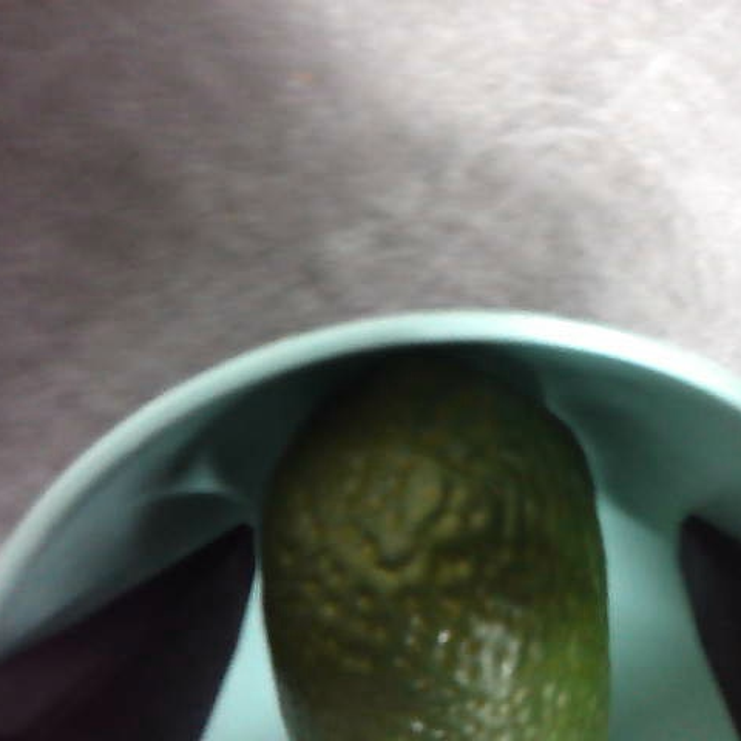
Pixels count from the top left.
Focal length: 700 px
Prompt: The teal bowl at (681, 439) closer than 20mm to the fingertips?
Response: no

